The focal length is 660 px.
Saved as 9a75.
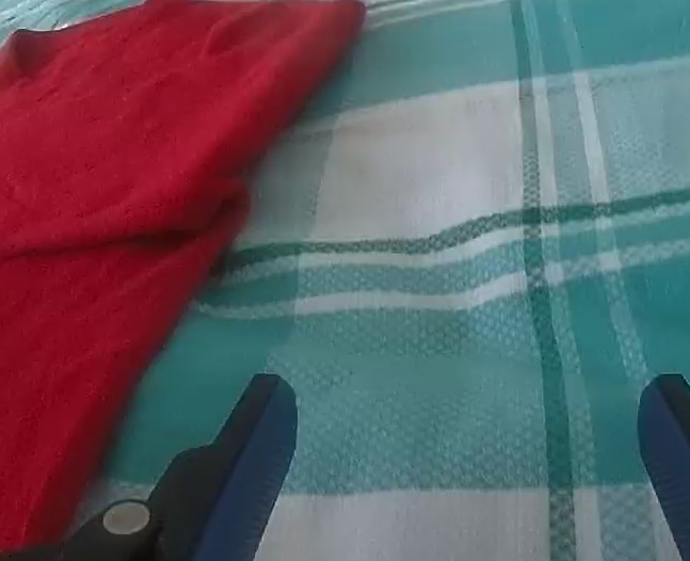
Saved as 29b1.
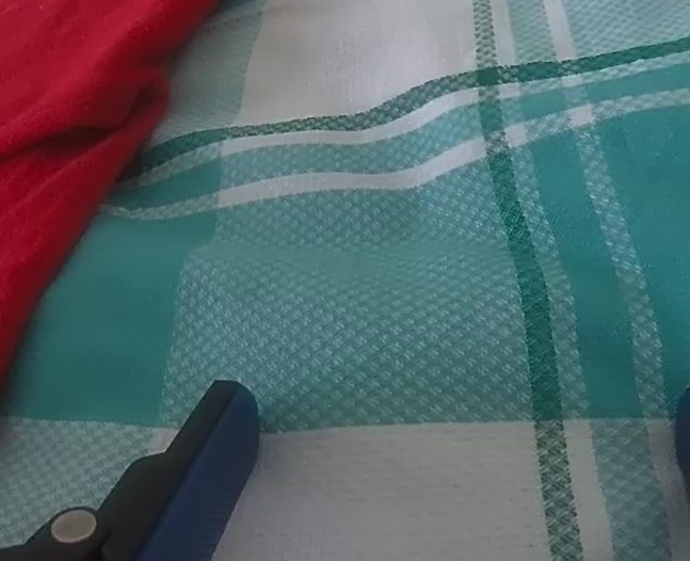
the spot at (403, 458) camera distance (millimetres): 108
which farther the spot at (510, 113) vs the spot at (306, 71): spot at (306, 71)
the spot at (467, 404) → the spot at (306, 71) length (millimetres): 119
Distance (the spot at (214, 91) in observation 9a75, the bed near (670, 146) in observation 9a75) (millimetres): 194
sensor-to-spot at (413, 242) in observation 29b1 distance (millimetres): 141
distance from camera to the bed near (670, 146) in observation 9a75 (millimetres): 189
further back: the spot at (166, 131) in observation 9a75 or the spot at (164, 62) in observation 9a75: spot at (164, 62) in observation 9a75
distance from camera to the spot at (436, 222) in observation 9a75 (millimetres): 206
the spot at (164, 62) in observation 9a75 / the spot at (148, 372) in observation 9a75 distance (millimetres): 203
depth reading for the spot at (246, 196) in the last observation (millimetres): 167
